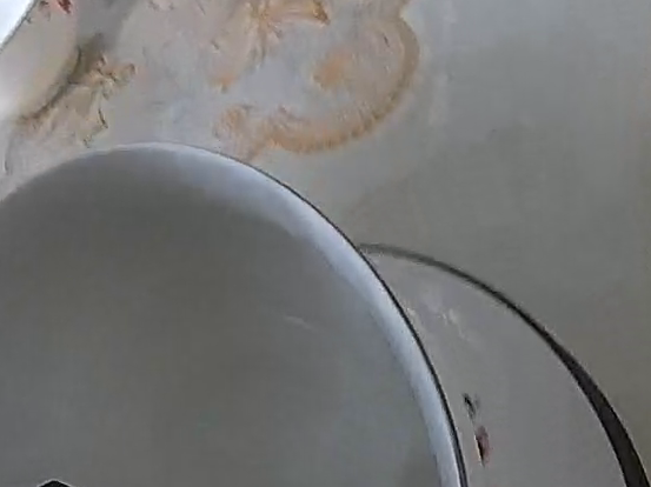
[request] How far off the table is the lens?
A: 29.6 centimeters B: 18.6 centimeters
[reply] B
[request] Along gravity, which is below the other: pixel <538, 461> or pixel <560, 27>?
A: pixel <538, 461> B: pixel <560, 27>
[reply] B
